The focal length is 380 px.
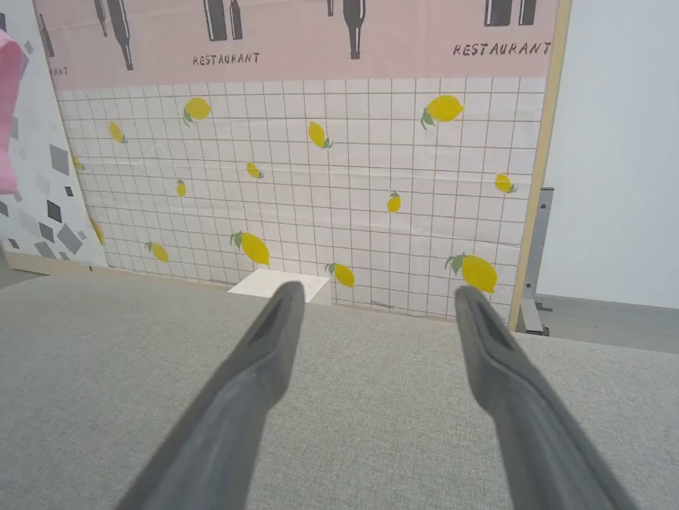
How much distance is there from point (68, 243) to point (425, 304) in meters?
1.205

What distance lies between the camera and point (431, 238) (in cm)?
85.5

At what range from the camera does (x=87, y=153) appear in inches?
44.18

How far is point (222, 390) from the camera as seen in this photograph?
7.6 centimetres

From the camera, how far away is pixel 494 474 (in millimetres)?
225

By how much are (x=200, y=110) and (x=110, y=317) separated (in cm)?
66.1

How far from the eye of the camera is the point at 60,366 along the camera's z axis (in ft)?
1.153

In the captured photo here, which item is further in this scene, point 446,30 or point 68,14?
point 68,14

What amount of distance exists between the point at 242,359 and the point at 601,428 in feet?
0.920

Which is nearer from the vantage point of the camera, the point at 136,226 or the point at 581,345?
the point at 581,345

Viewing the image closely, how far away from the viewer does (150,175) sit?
107.3 centimetres

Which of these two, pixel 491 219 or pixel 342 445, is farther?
pixel 491 219

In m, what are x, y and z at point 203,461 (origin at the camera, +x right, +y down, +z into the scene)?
(-0.022, 0.034, 0.063)

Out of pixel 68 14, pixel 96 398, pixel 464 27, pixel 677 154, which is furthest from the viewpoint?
pixel 68 14

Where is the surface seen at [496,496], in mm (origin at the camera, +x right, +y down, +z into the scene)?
(91, 140, 212)

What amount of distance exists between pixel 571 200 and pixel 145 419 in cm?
92.5

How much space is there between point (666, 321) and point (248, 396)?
45.80 inches

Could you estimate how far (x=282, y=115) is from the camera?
87.5cm

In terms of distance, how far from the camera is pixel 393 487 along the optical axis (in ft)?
0.732

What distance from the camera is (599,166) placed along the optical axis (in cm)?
80.8

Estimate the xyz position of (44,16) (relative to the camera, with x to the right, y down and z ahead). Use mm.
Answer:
(-755, -610, 987)

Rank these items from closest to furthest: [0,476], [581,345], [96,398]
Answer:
[0,476] < [96,398] < [581,345]

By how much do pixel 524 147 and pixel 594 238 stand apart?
337mm
